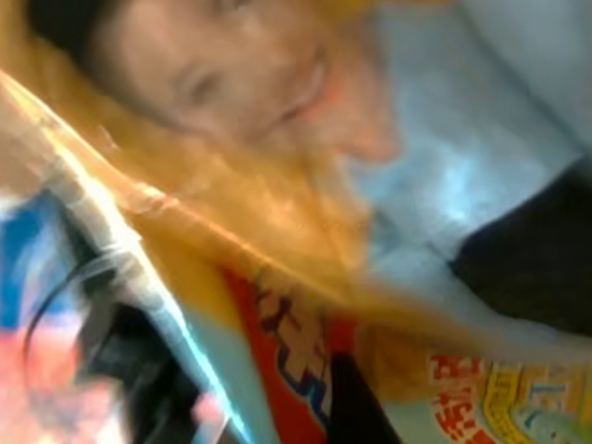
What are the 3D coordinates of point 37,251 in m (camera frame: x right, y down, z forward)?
(-0.465, 0.053, 1.050)

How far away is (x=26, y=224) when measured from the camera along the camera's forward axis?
1.02 m

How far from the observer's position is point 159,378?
49.2 centimetres

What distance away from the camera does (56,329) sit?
1.14 metres

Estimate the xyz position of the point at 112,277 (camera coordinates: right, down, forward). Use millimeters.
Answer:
(-149, 44, 477)

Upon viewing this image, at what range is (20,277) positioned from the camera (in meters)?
1.07

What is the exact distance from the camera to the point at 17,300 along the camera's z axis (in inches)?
42.86

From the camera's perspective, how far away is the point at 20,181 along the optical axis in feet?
3.20

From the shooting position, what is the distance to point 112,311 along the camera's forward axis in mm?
457

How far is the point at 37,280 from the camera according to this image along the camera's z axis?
1080mm

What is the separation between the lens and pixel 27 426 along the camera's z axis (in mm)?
1248

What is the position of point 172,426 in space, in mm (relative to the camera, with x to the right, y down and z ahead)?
(-104, 172, 504)
